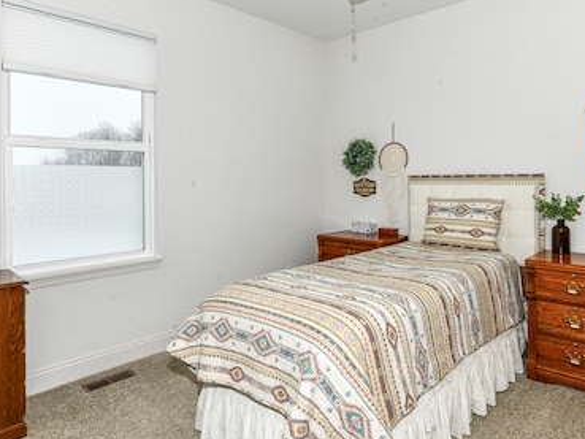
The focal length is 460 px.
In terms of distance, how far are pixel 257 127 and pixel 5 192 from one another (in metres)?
1.99

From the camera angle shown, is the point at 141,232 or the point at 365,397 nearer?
the point at 365,397

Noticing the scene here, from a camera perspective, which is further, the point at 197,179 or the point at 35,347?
the point at 197,179

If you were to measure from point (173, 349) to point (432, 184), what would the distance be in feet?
8.26

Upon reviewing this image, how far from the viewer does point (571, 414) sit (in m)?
2.45

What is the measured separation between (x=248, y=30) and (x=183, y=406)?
3.02 meters

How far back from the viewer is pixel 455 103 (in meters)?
3.70

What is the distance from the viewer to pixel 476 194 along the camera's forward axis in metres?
3.58

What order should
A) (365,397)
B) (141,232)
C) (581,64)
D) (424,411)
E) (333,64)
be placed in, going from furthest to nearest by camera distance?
1. (333,64)
2. (141,232)
3. (581,64)
4. (424,411)
5. (365,397)

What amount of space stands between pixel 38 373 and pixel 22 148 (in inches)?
54.6

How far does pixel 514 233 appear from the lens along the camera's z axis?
3357mm

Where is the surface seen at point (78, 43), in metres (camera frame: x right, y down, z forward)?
(-1.41, -1.18, 3.13)

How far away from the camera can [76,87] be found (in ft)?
10.5

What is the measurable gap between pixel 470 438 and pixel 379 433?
0.92m

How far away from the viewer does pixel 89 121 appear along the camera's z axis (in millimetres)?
3291

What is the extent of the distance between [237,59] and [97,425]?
9.38ft

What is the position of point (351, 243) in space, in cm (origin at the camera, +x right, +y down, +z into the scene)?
(53, 20, 406)

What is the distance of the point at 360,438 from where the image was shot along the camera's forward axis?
1.69 metres

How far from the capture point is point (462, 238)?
11.2 feet

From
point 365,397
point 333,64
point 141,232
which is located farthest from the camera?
point 333,64

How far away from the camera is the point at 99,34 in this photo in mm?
3220

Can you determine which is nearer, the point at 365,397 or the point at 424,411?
the point at 365,397

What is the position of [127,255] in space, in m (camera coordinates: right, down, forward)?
(-1.18, 0.25, 3.54)
